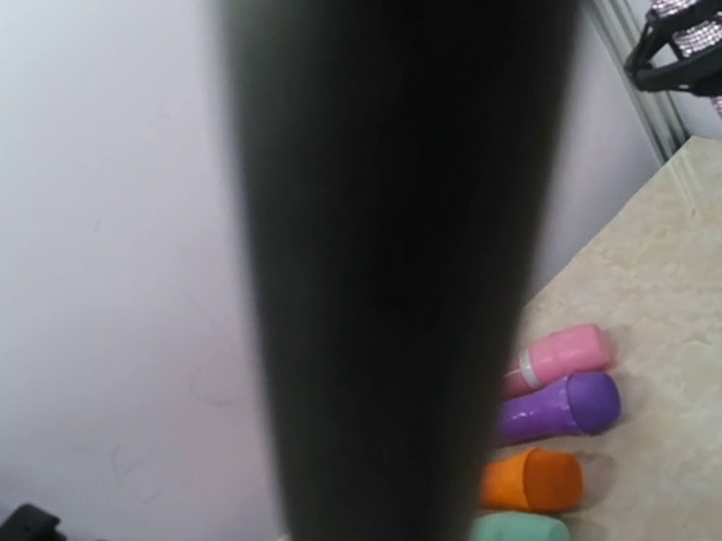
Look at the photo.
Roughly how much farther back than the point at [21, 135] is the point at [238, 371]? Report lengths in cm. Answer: 12.1 cm
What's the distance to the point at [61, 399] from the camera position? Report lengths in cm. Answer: 57.5 cm
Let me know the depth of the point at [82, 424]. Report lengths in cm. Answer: 58.8 cm
